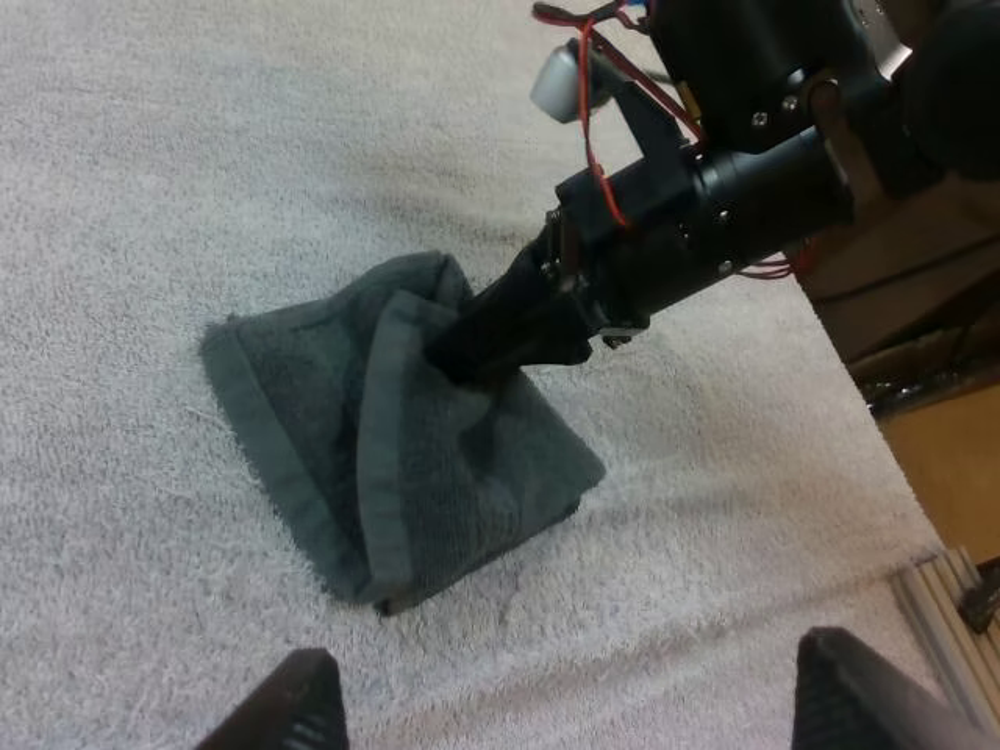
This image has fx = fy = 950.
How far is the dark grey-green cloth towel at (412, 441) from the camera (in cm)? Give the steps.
Actual size ≈ 12.4 cm
Edges: (329, 298), (483, 563)
Apparent size = √((483 - 329)² + (563 - 298)²) = 306 px
Depth = focal length × actual size / apparent size = 950 × 12.4 / 306 = 38.5 cm
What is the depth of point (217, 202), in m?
0.40
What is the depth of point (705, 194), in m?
0.32
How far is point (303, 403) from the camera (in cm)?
36.1
